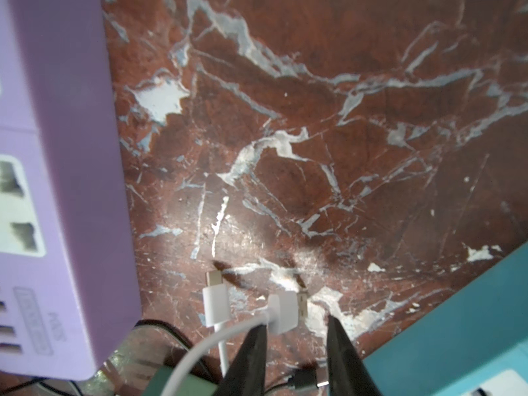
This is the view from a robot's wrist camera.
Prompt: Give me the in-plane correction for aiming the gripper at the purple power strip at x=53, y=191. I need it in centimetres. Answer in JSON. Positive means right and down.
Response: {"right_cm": -7.9, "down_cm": -5.8}

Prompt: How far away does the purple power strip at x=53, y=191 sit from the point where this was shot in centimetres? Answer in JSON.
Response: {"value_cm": 7.2}

